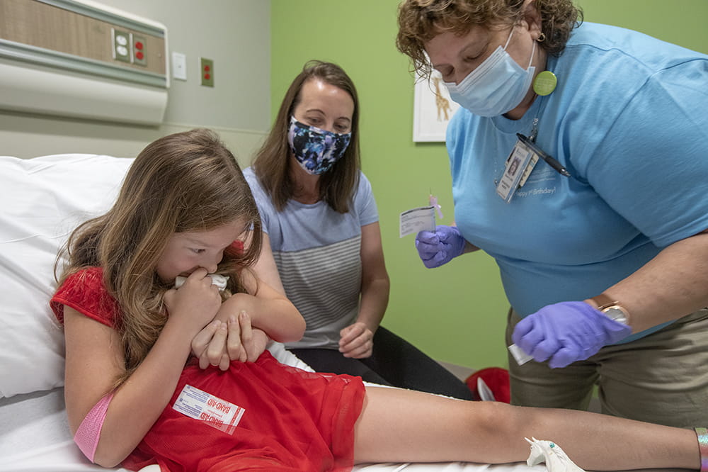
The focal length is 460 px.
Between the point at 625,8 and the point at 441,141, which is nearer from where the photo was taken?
the point at 625,8

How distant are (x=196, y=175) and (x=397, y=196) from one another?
1.55 meters

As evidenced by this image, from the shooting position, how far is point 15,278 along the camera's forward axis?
108 centimetres

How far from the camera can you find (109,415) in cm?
86

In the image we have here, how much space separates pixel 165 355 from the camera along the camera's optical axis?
0.92 m

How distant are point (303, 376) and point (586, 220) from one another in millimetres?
726

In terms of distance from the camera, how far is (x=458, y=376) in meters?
2.40

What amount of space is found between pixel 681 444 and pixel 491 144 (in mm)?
762

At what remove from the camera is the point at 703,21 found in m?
1.67

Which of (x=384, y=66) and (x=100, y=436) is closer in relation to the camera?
(x=100, y=436)

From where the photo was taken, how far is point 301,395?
1.04 m

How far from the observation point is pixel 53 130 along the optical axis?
1.74 meters

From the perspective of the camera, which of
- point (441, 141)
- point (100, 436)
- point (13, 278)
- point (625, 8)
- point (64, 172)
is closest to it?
point (100, 436)

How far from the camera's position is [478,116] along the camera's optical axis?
127cm

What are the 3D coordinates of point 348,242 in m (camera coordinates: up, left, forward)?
(-0.02, 0.02, 1.67)

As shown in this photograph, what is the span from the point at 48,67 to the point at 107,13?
31 centimetres

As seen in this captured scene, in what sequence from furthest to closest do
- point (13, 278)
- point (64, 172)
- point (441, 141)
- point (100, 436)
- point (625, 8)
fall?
point (441, 141)
point (625, 8)
point (64, 172)
point (13, 278)
point (100, 436)

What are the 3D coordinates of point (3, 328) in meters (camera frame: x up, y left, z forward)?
(-0.20, 0.77, 1.01)

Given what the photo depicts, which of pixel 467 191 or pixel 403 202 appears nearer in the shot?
pixel 467 191

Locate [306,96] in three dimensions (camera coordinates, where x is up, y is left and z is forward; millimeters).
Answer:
(451, 152, 1497)

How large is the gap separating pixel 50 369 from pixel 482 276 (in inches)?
69.5

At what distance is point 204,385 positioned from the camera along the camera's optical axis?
1.00 m

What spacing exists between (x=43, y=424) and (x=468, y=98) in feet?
3.88
